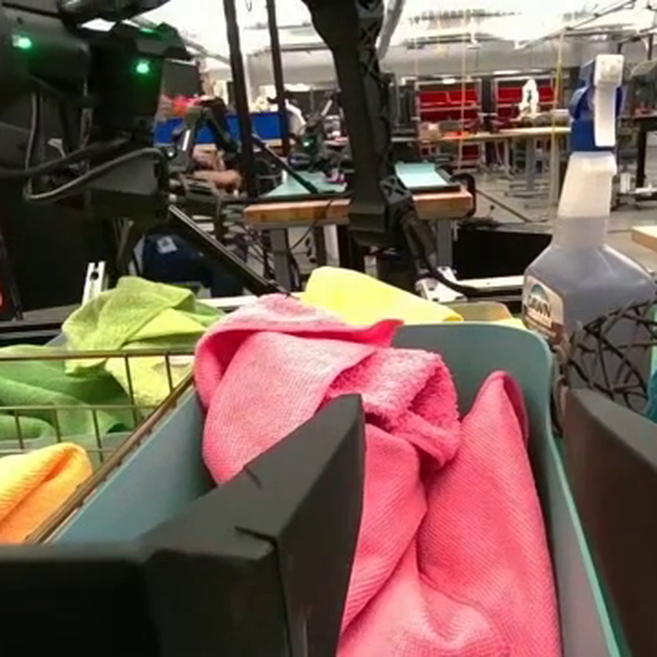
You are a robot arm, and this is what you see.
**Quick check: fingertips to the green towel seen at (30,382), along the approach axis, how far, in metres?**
About 0.240 m along the axis.

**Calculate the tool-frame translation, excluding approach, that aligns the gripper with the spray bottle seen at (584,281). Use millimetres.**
Go 123 mm to the right and 64 mm down.

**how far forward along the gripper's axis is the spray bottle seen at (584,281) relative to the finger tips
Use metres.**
0.326 m.

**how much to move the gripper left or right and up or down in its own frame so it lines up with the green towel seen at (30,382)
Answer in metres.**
To line the gripper up with the green towel seen at (30,382) in its own frame, it should move 0.246 m to the left and 0.105 m down.

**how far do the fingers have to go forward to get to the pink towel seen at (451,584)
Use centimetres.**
That'd be 12.5 cm.

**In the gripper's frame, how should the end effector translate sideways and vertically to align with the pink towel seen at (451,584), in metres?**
To center the pink towel seen at (451,584) on the tool axis, the gripper moves 0.012 m to the right and 0.155 m down.

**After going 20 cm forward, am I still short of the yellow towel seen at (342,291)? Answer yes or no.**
Yes.

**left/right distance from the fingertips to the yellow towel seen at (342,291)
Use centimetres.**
My estimate is 6.5 cm to the left.

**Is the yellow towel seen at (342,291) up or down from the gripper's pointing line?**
The gripper should go down.

